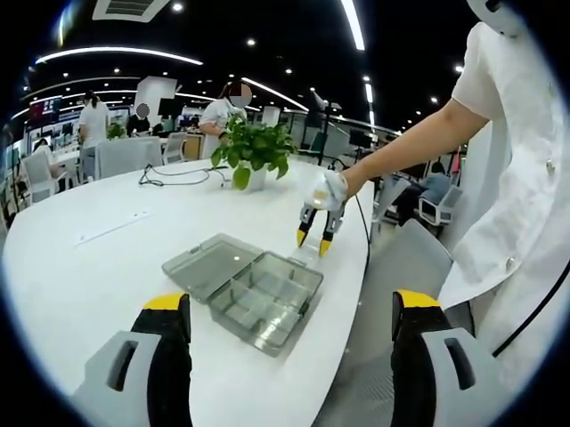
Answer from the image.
From this vantage point, how far off is the spot at pixel (256, 302)? No need to be exact. Write numbers in words.
=> Eleven inches
distance camera the spot at pixel (282, 63)
No need to be exact. Write numbers in words.
=> One hundred twenty-nine inches
What's the as-the-crow-flies distance from the spot at pixel (286, 71) to the spot at pixel (256, 302)? No need to be exact. Write numbers in words.
=> One hundred ninety-four inches
nearer the camera? the spot at pixel (321, 303) or the spot at pixel (228, 296)
=> The spot at pixel (228, 296)
How far is the spot at pixel (411, 214) from where the picture was taken? No need to be exact. Write numbers in words.
=> Ninety-five inches
distance from camera to the spot at pixel (274, 134)? No need to be exact. Write numbers in words.
=> Twenty-seven inches
Along the viewing direction, how far away is the spot at pixel (286, 71)? No need to be exact. Write numbers in words.
=> One hundred forty-four inches
